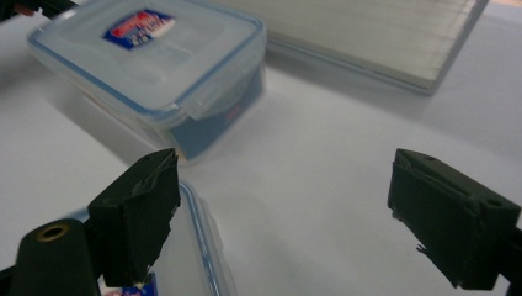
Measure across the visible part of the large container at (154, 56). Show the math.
True size ~ 19.2 cm
Edges: (62, 15), (252, 103)
Size in pixels = sqrt((252 - 62)**2 + (103 - 15)**2) = 209 px
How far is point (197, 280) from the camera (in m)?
0.171
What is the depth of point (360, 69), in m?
0.260
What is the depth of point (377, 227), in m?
0.178
